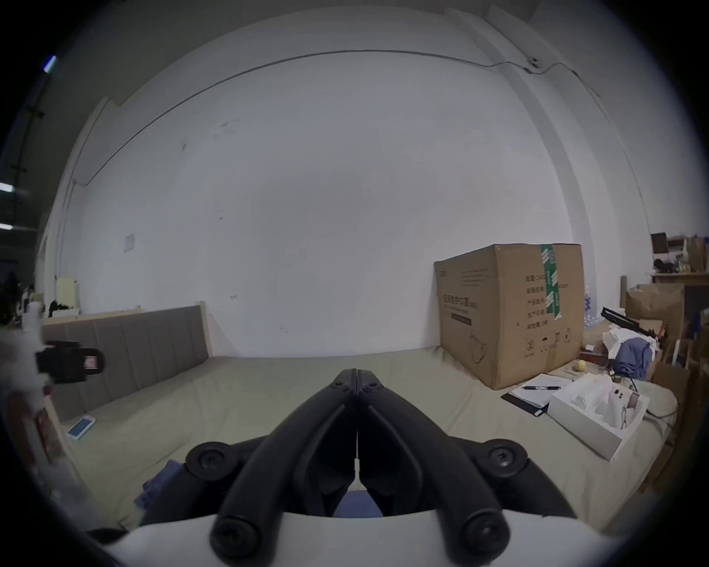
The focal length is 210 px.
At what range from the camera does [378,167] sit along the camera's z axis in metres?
1.181

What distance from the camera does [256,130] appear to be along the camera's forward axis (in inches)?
48.04

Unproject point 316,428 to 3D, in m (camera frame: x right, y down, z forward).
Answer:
(-0.013, 0.050, 0.060)

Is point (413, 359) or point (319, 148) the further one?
point (319, 148)

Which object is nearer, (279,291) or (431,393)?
(431,393)

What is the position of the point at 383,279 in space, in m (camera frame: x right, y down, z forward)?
(0.169, -0.026, 1.186)

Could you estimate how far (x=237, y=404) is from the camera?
60.0cm

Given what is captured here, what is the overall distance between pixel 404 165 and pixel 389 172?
11.2cm

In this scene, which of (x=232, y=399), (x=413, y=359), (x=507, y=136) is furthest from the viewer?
(x=507, y=136)

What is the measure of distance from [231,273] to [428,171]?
143.8cm

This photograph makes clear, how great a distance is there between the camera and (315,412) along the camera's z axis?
0.227 ft

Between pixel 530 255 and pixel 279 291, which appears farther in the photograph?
pixel 279 291

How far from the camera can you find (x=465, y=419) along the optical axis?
0.449 metres

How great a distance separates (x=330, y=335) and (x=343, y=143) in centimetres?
123.3

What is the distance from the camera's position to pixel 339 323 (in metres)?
1.198

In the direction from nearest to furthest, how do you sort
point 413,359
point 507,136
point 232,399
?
point 232,399, point 413,359, point 507,136

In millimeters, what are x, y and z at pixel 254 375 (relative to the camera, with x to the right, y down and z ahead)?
(-491, 449, 896)

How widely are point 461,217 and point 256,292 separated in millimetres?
1366

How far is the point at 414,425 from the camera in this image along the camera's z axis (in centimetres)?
6.0

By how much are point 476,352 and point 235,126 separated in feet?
7.297

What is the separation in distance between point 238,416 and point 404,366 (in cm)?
73.3

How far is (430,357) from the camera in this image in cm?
97.8

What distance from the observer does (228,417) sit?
0.510 meters
